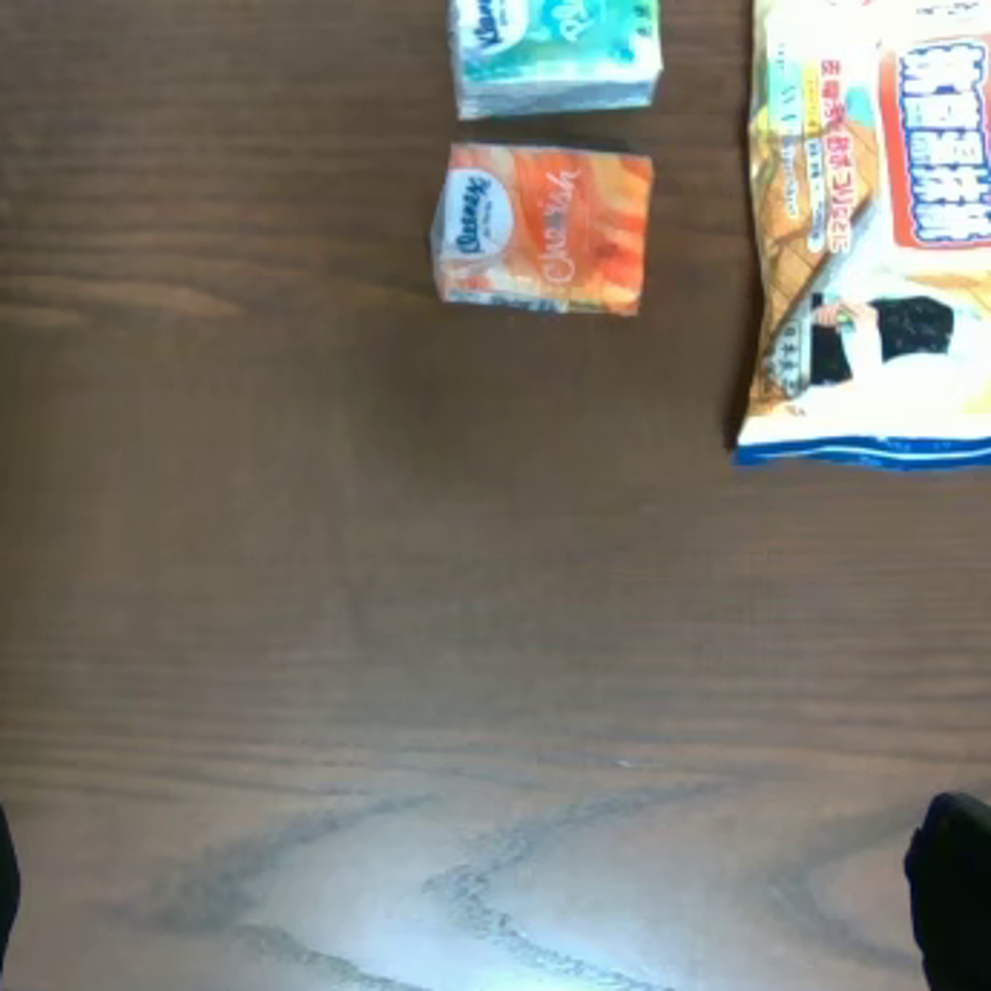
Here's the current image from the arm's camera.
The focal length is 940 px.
Could you work out how far sideways the hand needs to shift to line up with the small orange packet near (544,205)?
(a) right by 32 mm
(b) left by 32 mm
Answer:
(a)
Suppose you drive the end effector forward by 200 mm. Would you still come up short of the red label near (957,213)?
(a) Yes
(b) No
Answer:
(a)
Report the depth value at the small teal-green packet near (550,56).
(a) 163 mm
(b) 333 mm
(c) 80 mm
(d) 39 mm
Answer:
(b)
How far away along the pointing direction is the small orange packet near (544,205) from the gripper fingertips?
(a) 273 mm
(b) 559 mm
(c) 1143 mm
(d) 2341 mm
Answer:
(a)
pointing at the red label near (957,213): required horizontal and vertical move
(a) left by 169 mm, up by 28 mm
(b) left by 169 mm, down by 28 mm
(c) right by 169 mm, down by 28 mm
(d) right by 169 mm, up by 28 mm
Answer:
(d)
How much higher or lower than the tool line is the small orange packet near (544,205), as seen by the wrist camera?
(a) up by 27 mm
(b) down by 27 mm
Answer:
(a)
Do we move right or left to line up with the small teal-green packet near (550,56)?
(a) right
(b) left
Answer:
(a)
